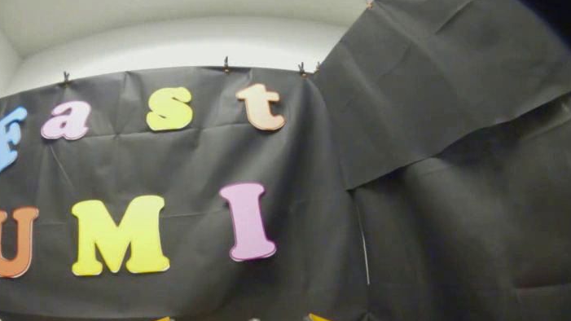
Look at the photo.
1. How long would a straight line from the spot at 459,194 to the spot at 164,147 be in centimetres? Digits only.
100.5
2. Which of the spot at 164,147 or the spot at 328,112 is the shorter distance from the camera?
spot at 164,147
3. Please tell me the depth of the spot at 405,115 as seen from the camera. I need it in centimetres. Digits only.
80.0
4. Could you estimate how far the spot at 122,134 is from the camera in centimetres? Digits only.
90.8
5. Which would the camera see as farther away: the spot at 440,317 or the spot at 295,95?
spot at 295,95
6. What distance is the spot at 459,194 from the camera at in centimetres? Digits only.
59.4
7. Calculate the distance from the spot at 440,317 to the spot at 122,134. I need it in centimetres. Digits only.
133.3
